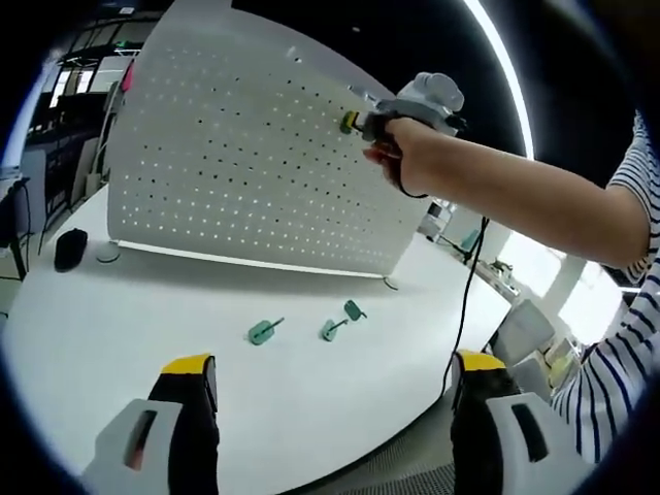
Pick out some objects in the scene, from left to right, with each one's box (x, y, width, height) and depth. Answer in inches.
1. white pegboard: [107, 26, 321, 248]; 10.8 in
2. green plastic hook: [248, 318, 37, 27]; 10.8 in
3. green plastic hook: [321, 319, 28, 22]; 13.3 in
4. green plastic hook: [343, 300, 24, 22]; 16.0 in

